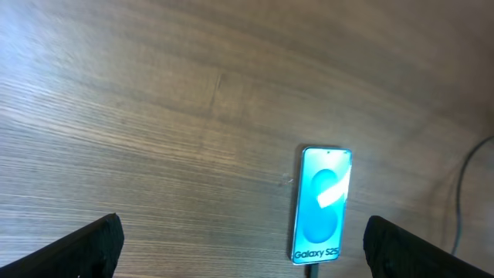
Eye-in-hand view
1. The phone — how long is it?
14.5 centimetres.
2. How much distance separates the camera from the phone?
30.4 centimetres.
